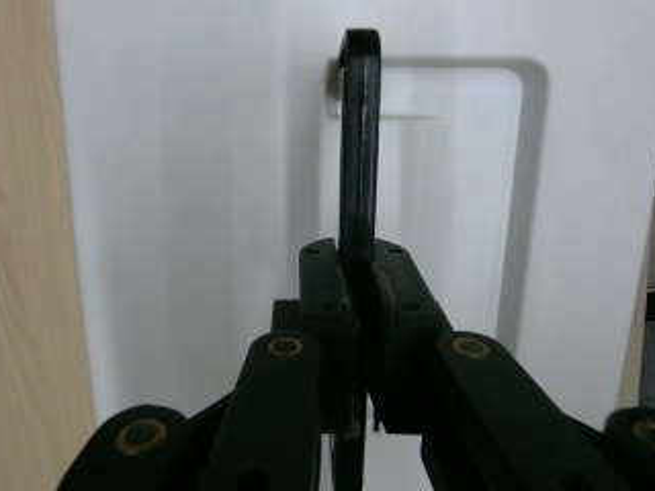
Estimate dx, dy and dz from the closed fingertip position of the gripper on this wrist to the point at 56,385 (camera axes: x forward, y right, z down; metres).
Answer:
(0.268, -0.245, 0.117)

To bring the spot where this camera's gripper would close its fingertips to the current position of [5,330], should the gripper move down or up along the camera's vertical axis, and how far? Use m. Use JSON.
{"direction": "down", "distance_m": 0.067}

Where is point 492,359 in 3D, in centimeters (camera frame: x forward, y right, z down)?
(7.4, 2.7, 1.9)

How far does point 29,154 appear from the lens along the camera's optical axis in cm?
34.4

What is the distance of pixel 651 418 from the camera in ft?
0.207

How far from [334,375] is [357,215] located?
0.036 m

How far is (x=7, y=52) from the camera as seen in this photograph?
0.330 m

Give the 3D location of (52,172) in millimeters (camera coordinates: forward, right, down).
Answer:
(345, -220, -58)

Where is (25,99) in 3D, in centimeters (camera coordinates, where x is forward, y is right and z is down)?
(33.5, -23.6, -11.4)

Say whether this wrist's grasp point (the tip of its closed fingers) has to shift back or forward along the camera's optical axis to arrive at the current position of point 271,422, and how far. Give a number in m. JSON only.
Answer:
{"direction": "back", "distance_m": 0.055}

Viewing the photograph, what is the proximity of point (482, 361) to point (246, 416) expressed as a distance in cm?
3.9

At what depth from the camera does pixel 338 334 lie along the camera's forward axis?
8.3cm

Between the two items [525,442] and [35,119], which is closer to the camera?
[525,442]

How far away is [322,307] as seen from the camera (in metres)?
0.085

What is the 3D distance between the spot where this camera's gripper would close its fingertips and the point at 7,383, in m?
0.418

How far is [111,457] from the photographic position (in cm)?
5.4

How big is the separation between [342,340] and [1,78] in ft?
1.277

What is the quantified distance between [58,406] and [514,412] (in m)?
0.437

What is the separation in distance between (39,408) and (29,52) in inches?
11.91

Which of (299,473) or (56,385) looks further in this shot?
(56,385)

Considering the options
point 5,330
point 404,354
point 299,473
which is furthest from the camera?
point 5,330

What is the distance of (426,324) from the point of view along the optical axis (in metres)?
0.080

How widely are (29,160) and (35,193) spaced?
0.026m

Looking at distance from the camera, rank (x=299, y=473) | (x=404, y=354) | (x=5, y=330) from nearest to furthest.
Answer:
(x=299, y=473) < (x=404, y=354) < (x=5, y=330)

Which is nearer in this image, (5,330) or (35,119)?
(35,119)

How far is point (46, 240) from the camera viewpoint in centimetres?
35.6

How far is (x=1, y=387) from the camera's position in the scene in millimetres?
388
